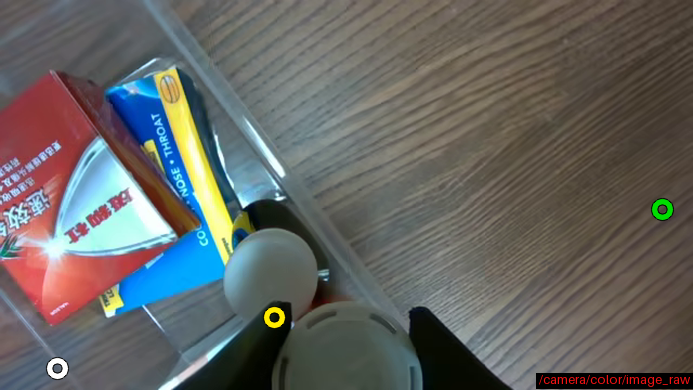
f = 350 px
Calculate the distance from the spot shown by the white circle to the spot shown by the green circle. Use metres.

0.419 m

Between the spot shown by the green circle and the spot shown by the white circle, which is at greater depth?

the spot shown by the green circle

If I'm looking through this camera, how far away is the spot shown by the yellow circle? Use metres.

0.082 m

